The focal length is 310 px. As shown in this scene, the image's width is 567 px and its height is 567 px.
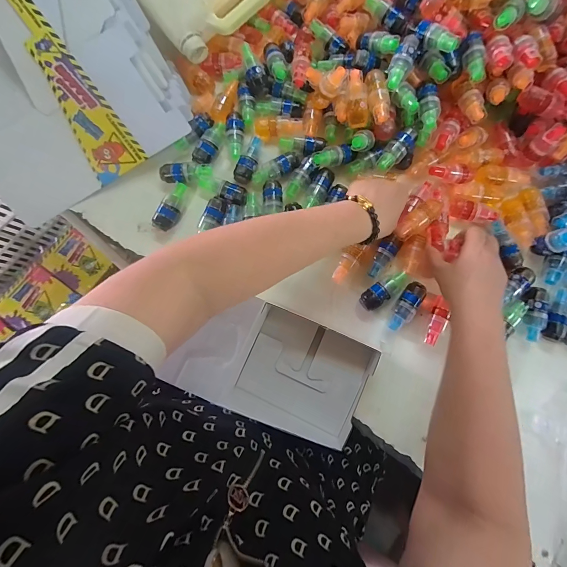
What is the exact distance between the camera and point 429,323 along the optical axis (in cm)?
44.3

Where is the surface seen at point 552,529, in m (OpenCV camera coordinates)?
(0.355, 0.318, 0.421)

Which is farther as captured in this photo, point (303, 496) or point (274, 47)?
point (274, 47)

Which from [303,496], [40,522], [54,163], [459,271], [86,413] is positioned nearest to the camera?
[40,522]

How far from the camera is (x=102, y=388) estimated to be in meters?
0.21

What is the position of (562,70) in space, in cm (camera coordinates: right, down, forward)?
(40.8, -31.1, 39.9)

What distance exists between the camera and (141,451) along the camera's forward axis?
0.25 meters

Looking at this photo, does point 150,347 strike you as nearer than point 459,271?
Yes

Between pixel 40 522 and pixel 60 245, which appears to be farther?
pixel 60 245

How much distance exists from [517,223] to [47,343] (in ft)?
1.86

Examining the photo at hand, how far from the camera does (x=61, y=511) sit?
0.18 m

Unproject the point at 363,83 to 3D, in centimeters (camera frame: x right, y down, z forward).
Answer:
(11.9, -29.6, 42.4)

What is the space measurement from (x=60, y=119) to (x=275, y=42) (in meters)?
0.36

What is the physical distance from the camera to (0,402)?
0.586ft

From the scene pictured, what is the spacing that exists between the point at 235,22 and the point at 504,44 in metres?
0.40

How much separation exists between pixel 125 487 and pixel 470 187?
53.7 cm

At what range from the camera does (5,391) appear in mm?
182

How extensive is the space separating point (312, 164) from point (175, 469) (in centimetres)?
40.6

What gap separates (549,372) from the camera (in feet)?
1.44

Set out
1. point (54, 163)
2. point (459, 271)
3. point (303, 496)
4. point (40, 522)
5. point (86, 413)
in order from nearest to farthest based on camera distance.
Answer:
point (40, 522) < point (86, 413) < point (303, 496) < point (459, 271) < point (54, 163)

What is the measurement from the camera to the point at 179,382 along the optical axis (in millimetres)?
379

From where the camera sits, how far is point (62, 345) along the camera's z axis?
0.680 feet

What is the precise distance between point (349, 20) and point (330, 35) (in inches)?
1.57
